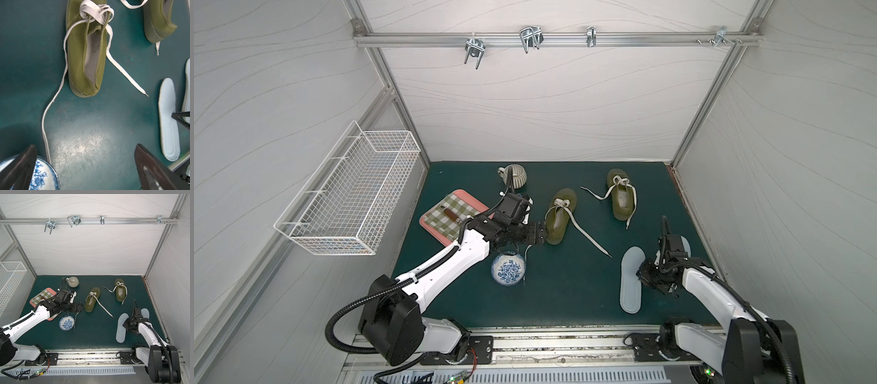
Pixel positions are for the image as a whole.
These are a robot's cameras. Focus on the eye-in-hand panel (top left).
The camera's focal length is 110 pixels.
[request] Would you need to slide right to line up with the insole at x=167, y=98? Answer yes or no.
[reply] yes
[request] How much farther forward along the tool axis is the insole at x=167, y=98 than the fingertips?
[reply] 0.25 metres
